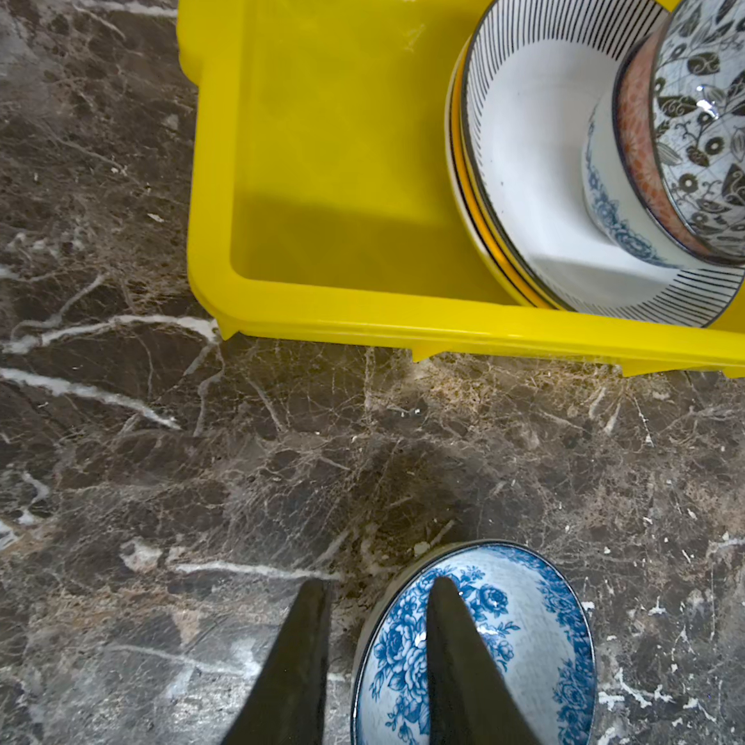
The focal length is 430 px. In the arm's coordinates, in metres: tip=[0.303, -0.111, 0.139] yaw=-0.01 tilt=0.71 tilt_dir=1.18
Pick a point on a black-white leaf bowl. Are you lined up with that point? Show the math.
Black-white leaf bowl: at (724, 110)
Going straight down, the gripper lands at: (290, 518)
Gap right in the picture ≈ 0.217 m
Gap up in the picture ≈ 0.202 m
Picture right, in the arm's axes = (cos(yaw), sin(yaw)) = (cos(-0.01), sin(-0.01)) = (1.000, -0.010)
Picture up, in the arm's axes = (-sin(yaw), cos(yaw)) = (0.010, 1.000)
Move = gap right × picture right + gap up × picture up = 0.217 × (1.000, -0.010) + 0.202 × (0.010, 1.000) = (0.219, 0.200) m
Target = tip + move = (0.303, -0.111) + (0.219, 0.200) = (0.522, 0.089) m
Distance to move = √(0.219² + 0.200²) = 0.297 m
Lined up (within 0.02 m)? 0.297 ≥ 0.02, so no
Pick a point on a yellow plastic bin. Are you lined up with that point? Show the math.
Yellow plastic bin: at (332, 176)
Going straight down, the gripper lands at: (290, 518)
Gap right in the picture ≈ 0.016 m
Gap up in the picture ≈ 0.172 m
Picture right, in the arm's axes = (cos(yaw), sin(yaw)) = (cos(-0.01), sin(-0.01)) = (1.000, -0.010)
Picture up, in the arm's axes = (-sin(yaw), cos(yaw)) = (0.010, 1.000)
Move = gap right × picture right + gap up × picture up = 0.016 × (1.000, -0.010) + 0.172 × (0.010, 1.000) = (0.018, 0.172) m
Target = tip + move = (0.303, -0.111) + (0.018, 0.172) = (0.321, 0.061) m
Distance to move = √(0.018² + 0.172²) = 0.173 m
Lined up (within 0.02 m)? 0.173 ≥ 0.02, so no
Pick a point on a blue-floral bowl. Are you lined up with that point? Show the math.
Blue-floral bowl: at (612, 203)
Going straight down, the gripper lands at: (290, 518)
Gap right in the picture ≈ 0.144 m
Gap up in the picture ≈ 0.143 m
Picture right, in the arm's axes = (cos(yaw), sin(yaw)) = (cos(-0.01), sin(-0.01)) = (1.000, -0.010)
Picture up, in the arm's axes = (-sin(yaw), cos(yaw)) = (0.010, 1.000)
Move = gap right × picture right + gap up × picture up = 0.144 × (1.000, -0.010) + 0.143 × (0.010, 1.000) = (0.145, 0.142) m
Target = tip + move = (0.303, -0.111) + (0.145, 0.142) = (0.448, 0.031) m
Distance to move = √(0.145² + 0.142²) = 0.203 m
Lined up (within 0.02 m)? 0.203 ≥ 0.02, so no
